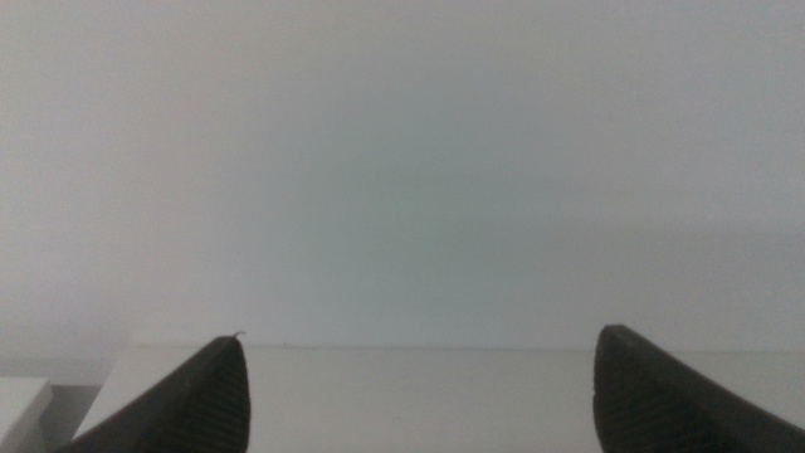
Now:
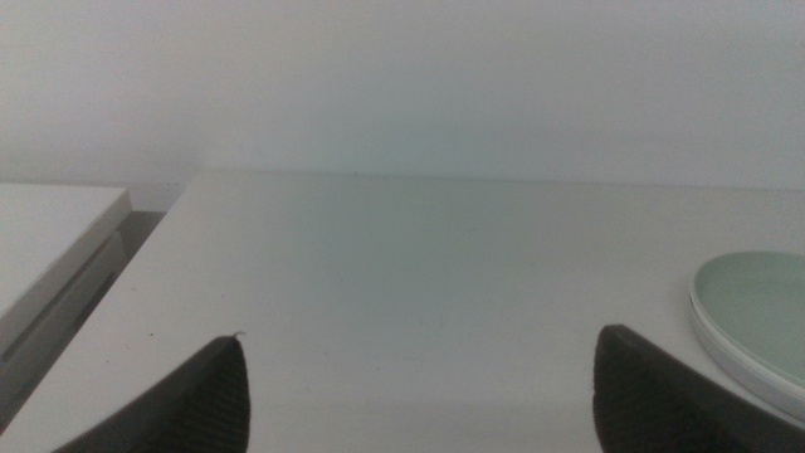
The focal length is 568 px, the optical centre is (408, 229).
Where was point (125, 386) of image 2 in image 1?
out of view
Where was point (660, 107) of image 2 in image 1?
[566, 283]
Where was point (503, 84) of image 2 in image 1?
[424, 266]
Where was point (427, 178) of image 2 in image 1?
[354, 346]
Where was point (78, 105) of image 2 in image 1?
[3, 289]
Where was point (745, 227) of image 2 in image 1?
hidden
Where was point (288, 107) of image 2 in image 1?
[218, 288]
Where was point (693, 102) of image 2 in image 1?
[595, 279]
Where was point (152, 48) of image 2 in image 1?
[82, 238]
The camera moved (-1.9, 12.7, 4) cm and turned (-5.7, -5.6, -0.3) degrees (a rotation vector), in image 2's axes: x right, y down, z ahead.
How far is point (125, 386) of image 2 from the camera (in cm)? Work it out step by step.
In image 1: out of view, so can't triangulate
Estimated depth ≈ 34.0 cm
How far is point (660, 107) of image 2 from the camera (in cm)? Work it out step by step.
In image 1: (566, 283)
Lens distortion: small
Corrected for the turn = (566, 283) rotated by (5.7, 5.6, 0.3) degrees = (627, 228)
Shift in y = 228 - 107 = 121 px
Pixels from centre = 228 - 229 = -1 px
Depth = (focal length · move down - pixels from centre · move ahead) / shift = (568 · 12.7 - (-1) · 4) / 121 = (7213.6 - (-4)) / 121 = 7217.6 / 121 = 59.6 cm
